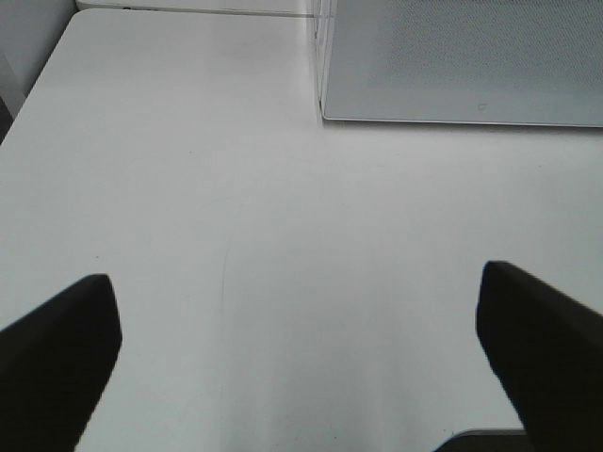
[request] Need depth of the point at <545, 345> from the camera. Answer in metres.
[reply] 0.097 metres
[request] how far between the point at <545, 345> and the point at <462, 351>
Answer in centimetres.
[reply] 30.1 centimetres
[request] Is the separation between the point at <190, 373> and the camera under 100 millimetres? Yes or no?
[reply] no
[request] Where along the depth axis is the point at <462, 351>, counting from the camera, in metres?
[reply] 0.374 metres
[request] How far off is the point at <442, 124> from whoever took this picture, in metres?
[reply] 0.548 metres
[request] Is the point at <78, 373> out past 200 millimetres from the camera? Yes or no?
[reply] no
